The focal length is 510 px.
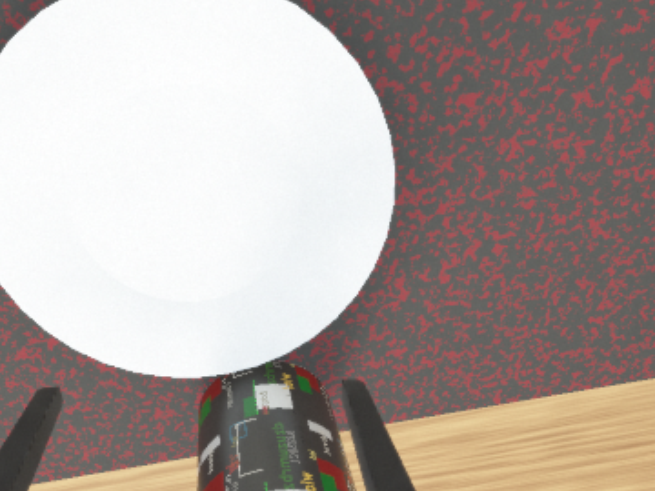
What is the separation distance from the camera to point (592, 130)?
0.25 metres

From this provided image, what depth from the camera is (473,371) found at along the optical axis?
1.006ft

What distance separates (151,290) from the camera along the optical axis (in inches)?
9.32

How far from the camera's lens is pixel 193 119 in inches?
8.16

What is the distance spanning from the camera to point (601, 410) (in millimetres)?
341

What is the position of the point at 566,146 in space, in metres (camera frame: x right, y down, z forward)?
(0.103, -0.044, 0.255)

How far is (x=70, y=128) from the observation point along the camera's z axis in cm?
19.5

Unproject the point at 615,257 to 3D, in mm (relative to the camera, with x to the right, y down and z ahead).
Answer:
(140, 7, 289)

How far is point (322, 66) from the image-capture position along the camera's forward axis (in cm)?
20.2

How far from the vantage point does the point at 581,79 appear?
242 millimetres

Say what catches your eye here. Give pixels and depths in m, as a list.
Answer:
- plate (179, 173): 0.215 m
